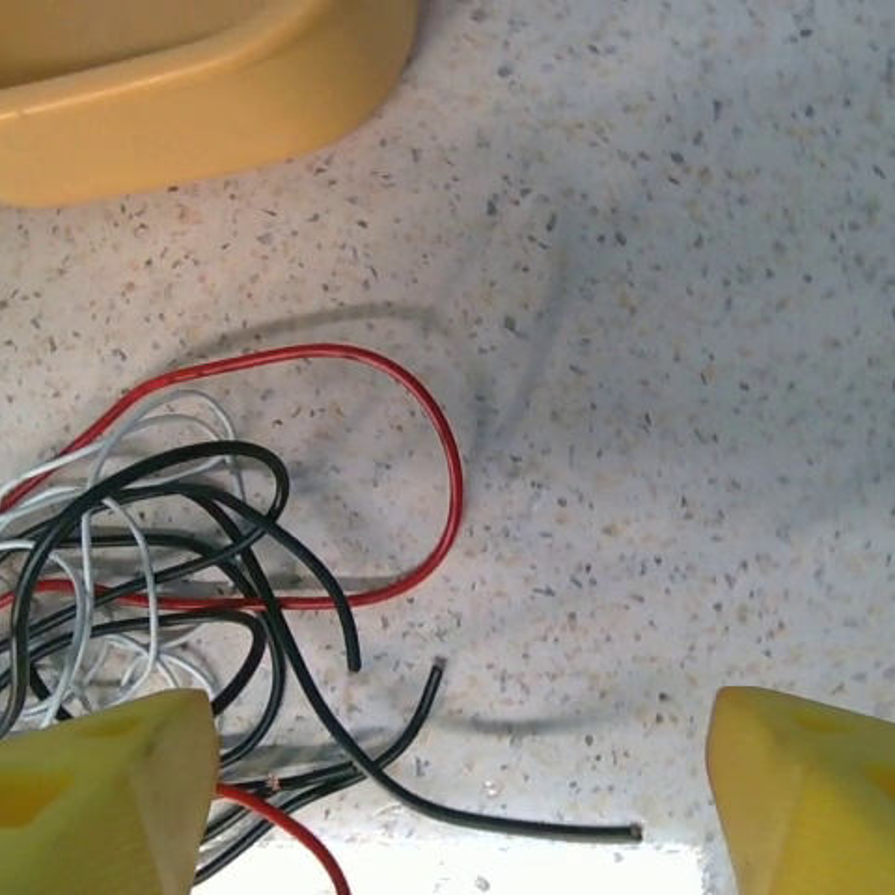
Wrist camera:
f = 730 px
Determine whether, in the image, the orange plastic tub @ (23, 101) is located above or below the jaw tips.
above

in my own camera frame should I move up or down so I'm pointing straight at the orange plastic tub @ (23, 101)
up

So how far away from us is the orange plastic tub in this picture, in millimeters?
137

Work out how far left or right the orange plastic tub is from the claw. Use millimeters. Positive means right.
-83

